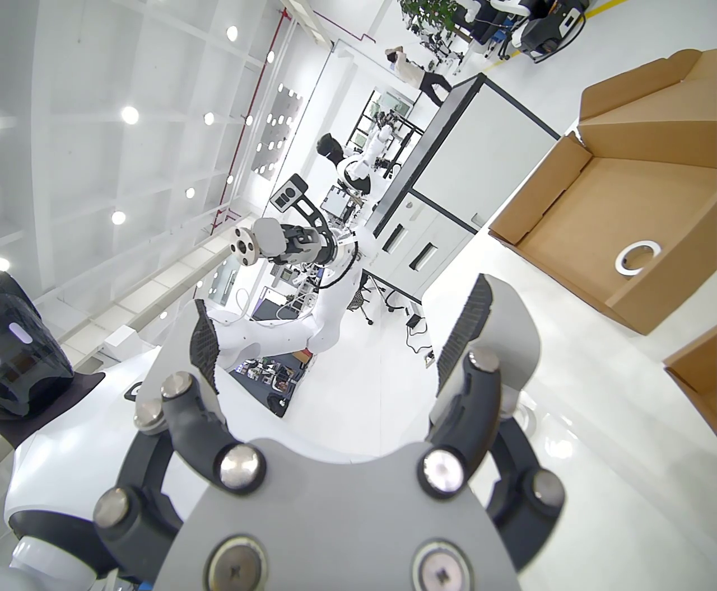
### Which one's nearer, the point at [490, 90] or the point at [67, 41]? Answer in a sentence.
That's the point at [490, 90].

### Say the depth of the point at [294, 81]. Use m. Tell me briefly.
5.61 m or so.

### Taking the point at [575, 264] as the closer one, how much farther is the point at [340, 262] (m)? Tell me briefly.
By about 0.14 m.

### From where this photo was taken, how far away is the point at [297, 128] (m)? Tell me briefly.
5.83 m from the camera.

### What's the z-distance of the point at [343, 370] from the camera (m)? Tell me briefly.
Maybe 3.43 m.

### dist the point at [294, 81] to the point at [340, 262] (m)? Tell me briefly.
roughly 6.75 m

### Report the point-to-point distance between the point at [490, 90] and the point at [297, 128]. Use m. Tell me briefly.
Somewhere around 6.03 m.

